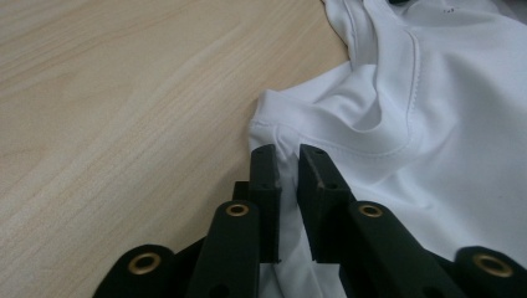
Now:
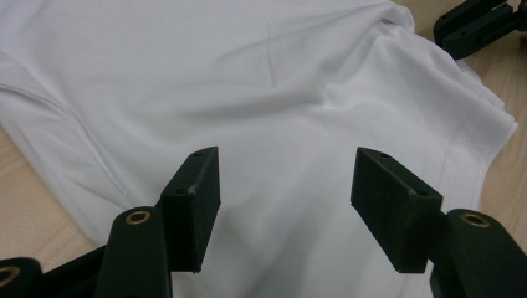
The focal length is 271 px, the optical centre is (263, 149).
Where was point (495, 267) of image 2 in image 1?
on the gripper
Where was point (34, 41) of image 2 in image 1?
out of view
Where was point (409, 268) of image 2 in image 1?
on the gripper
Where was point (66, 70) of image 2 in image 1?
out of view
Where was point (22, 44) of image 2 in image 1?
out of view
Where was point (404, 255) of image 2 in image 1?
on the gripper
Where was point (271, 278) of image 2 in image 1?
out of view
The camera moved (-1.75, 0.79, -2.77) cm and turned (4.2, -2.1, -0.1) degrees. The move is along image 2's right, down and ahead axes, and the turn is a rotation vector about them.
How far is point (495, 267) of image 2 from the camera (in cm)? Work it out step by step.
Same point in image 1: it moves with the camera, so can't triangulate
Estimated depth ≈ 5.2 cm
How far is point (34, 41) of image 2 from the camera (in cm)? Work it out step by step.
Same point in image 1: out of view, so can't triangulate
Estimated depth ≈ 15.8 cm
